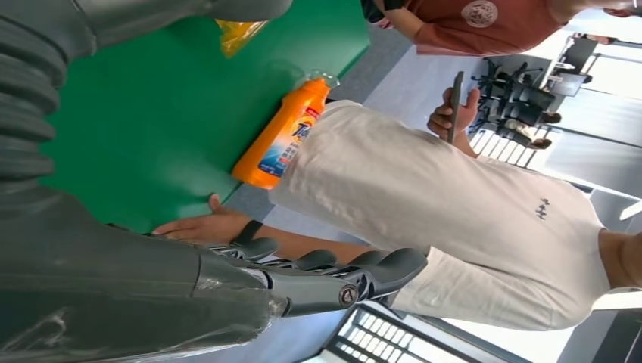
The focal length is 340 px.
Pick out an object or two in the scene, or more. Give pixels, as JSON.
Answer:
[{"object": "bottle", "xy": [283, 136]}]

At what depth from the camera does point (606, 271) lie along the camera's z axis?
0.468 m

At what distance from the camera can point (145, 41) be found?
293 mm

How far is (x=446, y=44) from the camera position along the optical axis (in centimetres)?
67.9

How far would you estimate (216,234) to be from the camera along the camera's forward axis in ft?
1.448

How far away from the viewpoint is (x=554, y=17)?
23.99 inches
